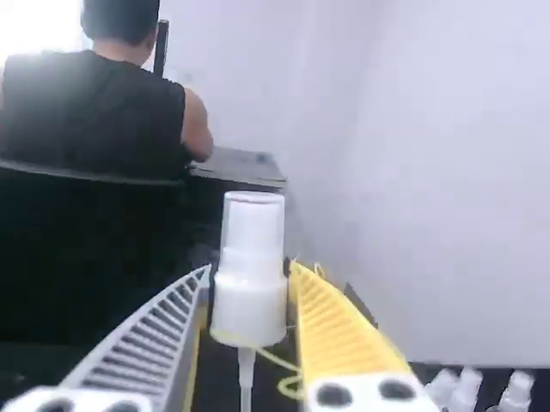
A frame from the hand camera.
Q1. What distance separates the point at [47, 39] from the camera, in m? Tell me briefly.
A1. The camera is 1.61 m from the point at [47, 39].

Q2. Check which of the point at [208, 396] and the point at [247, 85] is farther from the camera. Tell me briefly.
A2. The farther one is the point at [247, 85].

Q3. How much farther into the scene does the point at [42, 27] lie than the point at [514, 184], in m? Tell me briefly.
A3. The point at [42, 27] sits 0.85 m further back.

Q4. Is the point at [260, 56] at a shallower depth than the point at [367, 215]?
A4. no

